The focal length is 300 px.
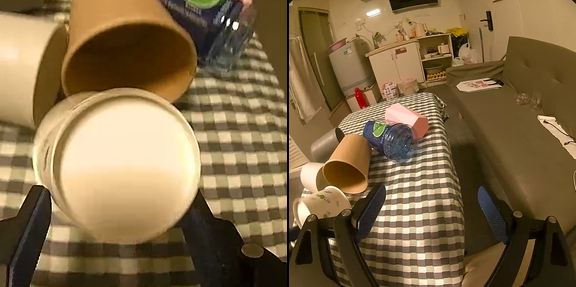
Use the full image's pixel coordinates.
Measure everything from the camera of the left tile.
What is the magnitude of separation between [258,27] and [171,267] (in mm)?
729

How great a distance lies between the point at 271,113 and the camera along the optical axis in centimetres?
25.8

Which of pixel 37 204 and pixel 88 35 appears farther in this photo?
pixel 88 35

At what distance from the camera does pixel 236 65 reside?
0.285m

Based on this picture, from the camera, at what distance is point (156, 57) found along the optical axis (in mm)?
233

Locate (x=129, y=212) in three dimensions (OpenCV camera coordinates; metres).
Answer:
(-0.004, 0.023, 0.099)

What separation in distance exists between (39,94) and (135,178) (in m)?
0.095

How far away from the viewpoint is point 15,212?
0.547 feet

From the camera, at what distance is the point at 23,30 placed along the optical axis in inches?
6.02

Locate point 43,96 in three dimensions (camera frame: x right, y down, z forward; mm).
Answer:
(-60, -28, 173)

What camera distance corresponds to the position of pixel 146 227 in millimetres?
100

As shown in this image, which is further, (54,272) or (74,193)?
(54,272)

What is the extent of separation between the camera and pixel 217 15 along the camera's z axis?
8.79 inches

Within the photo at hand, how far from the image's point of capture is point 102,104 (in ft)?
0.322

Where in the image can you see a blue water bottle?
[200, 10]

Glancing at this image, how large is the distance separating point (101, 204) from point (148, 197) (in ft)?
0.052

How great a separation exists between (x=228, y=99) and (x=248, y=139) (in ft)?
0.135

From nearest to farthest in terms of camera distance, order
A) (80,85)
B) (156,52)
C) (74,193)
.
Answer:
(74,193), (80,85), (156,52)

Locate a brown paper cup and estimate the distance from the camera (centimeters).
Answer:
[126,40], 25.0 centimeters
